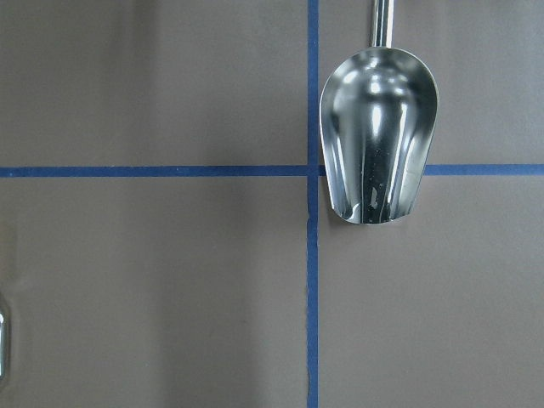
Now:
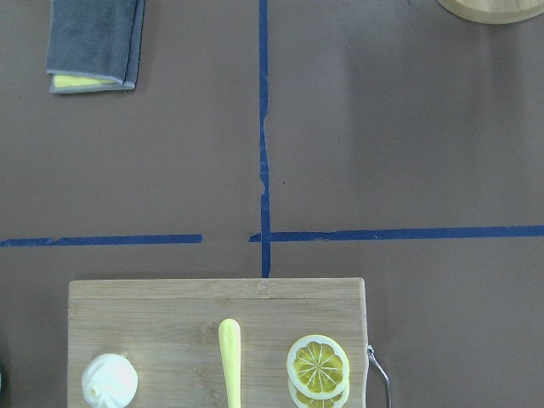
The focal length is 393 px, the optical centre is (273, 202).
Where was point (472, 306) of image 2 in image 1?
[94, 244]
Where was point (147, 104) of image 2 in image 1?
out of view
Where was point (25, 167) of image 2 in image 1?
out of view
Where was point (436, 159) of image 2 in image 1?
[74, 97]
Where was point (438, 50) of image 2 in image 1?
out of view
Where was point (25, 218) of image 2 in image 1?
out of view
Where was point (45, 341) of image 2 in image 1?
out of view
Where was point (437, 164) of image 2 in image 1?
[74, 102]
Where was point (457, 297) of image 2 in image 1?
[82, 236]
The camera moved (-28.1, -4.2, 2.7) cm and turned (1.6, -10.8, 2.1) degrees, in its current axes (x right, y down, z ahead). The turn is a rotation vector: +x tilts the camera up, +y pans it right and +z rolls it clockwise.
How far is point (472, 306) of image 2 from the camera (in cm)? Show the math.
Same point in image 1: (94, 244)
Lens distortion: small
Without the rotation = (94, 244) rotated by (-1.6, 10.8, -2.1) degrees = (179, 257)
Shift in x = 179 - 472 = -293 px
Pixels from centre = 179 - 273 = -94 px
Depth = (focal length * move right - pixels from centre * move ahead) / shift = (393 * (-28.1) - (-94) * 2.7) / (-293) = (-11043.3 - (-253.8)) / (-293) = -10789.5 / (-293) = 36.8 cm
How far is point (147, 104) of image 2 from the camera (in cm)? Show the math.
Same point in image 1: out of view, so can't triangulate
Depth ~ 46.4 cm
